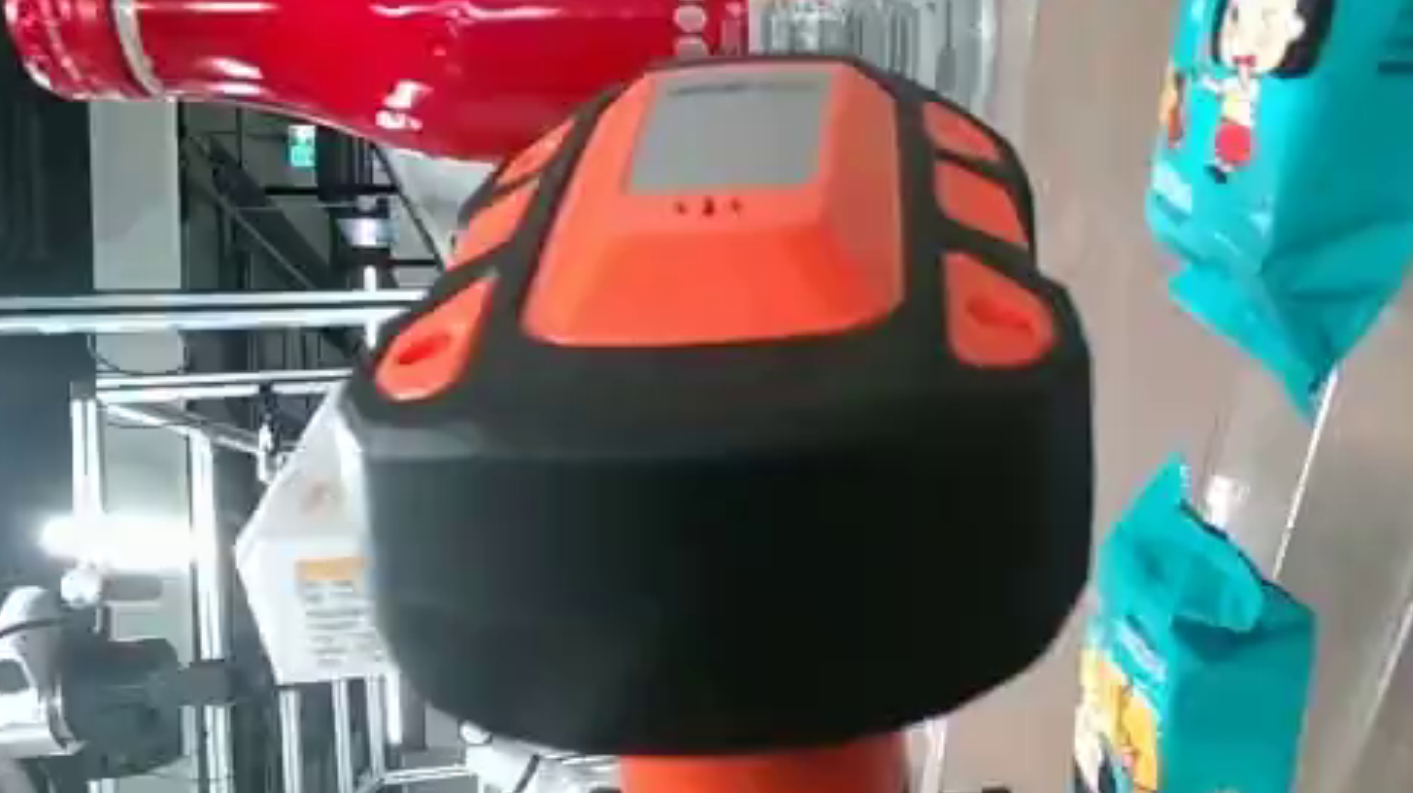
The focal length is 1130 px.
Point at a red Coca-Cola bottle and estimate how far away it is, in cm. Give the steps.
Location: (485, 13)
Endpoints: (13, 30), (989, 30)
Size in the image = 989 - 13 = 976 px
Physical size ≈ 18.5 cm
Depth = focal length * physical size / size in the image = 1130 * 18.5 / 976 = 21.4 cm
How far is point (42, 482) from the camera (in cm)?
426.3
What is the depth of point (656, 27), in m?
0.218
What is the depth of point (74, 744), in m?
0.802
